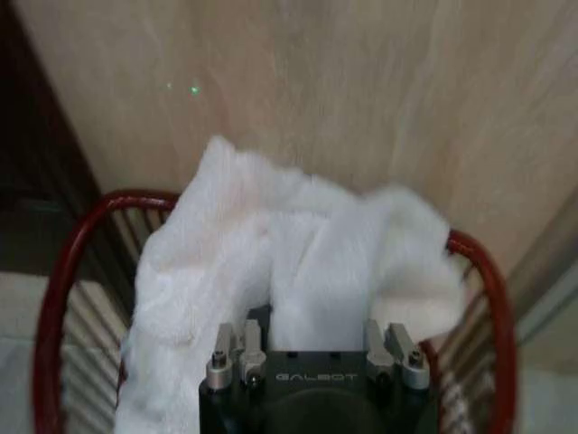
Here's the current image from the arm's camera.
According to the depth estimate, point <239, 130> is 26.9 centimetres from the camera.
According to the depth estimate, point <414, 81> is 23.1 centimetres from the camera.
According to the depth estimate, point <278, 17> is 21.2 centimetres from the camera.
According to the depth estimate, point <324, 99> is 24.5 centimetres from the camera.
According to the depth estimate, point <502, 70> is 22.0 centimetres from the camera.
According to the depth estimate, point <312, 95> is 24.3 centimetres from the camera.
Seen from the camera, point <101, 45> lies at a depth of 23.5 centimetres.
